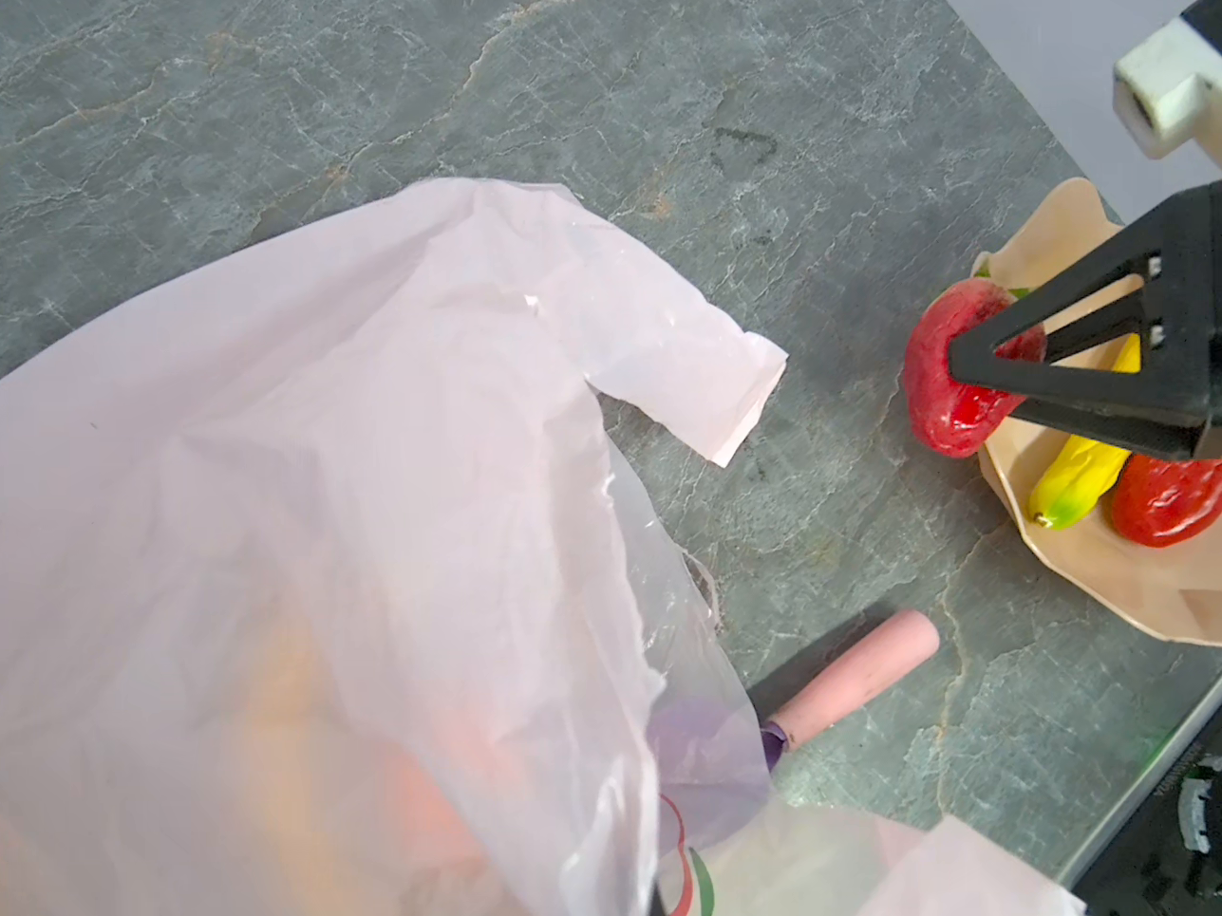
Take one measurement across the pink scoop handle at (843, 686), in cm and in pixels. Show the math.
Actual size ≈ 9.2 cm
Edges: (783, 732), (930, 621)
Apparent size = √((930 − 783)² + (732 − 621)²) = 184 px
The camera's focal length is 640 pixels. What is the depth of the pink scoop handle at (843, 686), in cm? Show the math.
Distance from the camera = focal length × actual size ÷ apparent size = 640 × 9.2 ÷ 184 = 32.0 cm
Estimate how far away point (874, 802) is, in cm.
31.7
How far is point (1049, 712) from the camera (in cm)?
34.7
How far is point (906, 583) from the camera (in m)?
0.349
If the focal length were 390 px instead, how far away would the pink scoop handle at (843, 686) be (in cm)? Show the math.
Distance from the camera = focal length × actual size ÷ apparent size = 390 × 9.2 ÷ 184 = 19.5 cm
